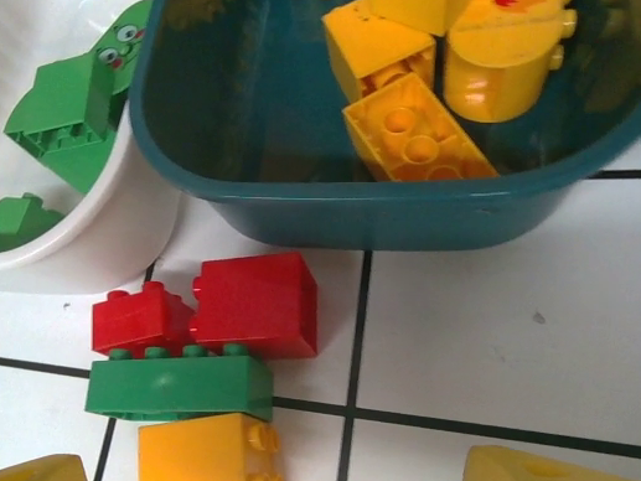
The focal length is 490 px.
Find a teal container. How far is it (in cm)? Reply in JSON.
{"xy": [398, 211], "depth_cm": 14.2}
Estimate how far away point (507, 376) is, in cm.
17.0
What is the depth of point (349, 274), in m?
0.200
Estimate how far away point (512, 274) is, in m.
0.181
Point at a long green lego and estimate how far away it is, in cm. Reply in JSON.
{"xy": [181, 384], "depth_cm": 17.1}
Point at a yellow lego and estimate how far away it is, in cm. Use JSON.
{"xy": [206, 465], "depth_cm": 15.9}
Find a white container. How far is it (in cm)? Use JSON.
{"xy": [51, 260], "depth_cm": 18.0}
